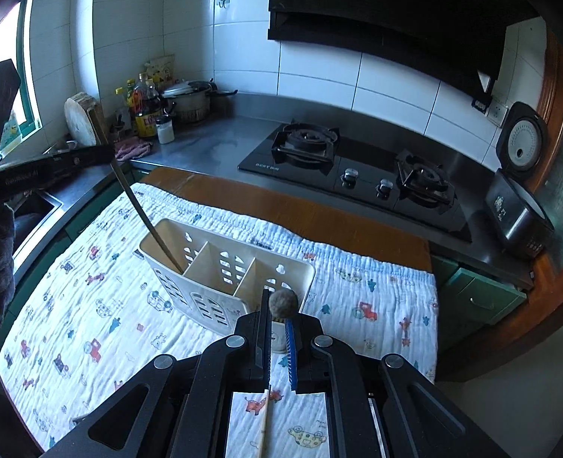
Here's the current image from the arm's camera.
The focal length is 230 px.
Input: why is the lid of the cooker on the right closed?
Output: It isn't, the lid is open.
Input: How far do you reckon the white utensil caddy at [227, 280] is from the surface at [428, 166]?
Output: about 80.5 centimetres
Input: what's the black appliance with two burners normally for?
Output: It's a gas stove, used for cooking food with heat.
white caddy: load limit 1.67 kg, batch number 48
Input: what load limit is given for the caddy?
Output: The caddy's load limit is 1.67 kg.
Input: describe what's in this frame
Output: A kitchen seen from a robot gripper, with a white divided caddy on a patterned cloth, a second gripper arm at the left, and a counter with a gas stove behind.
